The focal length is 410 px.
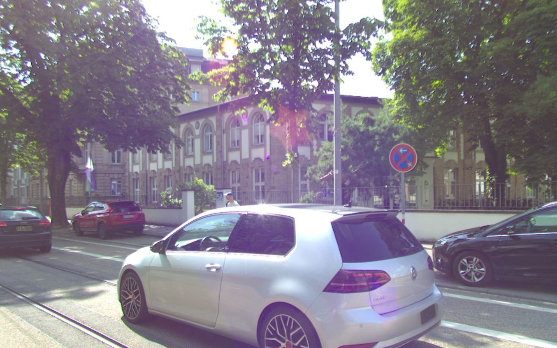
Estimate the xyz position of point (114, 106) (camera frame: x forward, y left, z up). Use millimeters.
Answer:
(24514, 9625, 3831)

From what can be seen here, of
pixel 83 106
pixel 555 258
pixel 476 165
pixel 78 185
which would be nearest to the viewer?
pixel 555 258

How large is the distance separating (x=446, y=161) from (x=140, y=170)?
2606 cm

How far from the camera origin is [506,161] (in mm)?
20904

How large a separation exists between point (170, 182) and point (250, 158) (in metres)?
10.4

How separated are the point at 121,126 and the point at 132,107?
124cm

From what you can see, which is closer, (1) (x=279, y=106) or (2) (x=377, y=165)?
(1) (x=279, y=106)

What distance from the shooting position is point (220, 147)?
96.9 ft

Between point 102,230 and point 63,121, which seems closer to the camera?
point 102,230

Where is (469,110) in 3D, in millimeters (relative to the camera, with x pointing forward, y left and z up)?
(18772, -8773, 2841)

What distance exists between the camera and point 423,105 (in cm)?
2388

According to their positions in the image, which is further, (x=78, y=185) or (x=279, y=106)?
(x=78, y=185)

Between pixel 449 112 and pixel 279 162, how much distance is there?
10.3 meters

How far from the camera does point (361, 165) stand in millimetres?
19641

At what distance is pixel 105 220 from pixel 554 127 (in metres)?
19.1

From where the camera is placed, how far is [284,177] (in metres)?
25.6

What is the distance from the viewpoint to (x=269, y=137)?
26.2 meters

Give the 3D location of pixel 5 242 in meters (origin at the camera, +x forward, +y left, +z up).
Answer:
(11.09, 7.33, -1.78)

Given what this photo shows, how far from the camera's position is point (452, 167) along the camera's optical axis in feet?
97.3

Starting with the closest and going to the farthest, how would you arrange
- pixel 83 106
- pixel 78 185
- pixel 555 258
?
pixel 555 258 < pixel 83 106 < pixel 78 185

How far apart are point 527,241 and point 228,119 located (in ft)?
80.0

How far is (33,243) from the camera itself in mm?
11514

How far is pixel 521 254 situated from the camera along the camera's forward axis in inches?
257
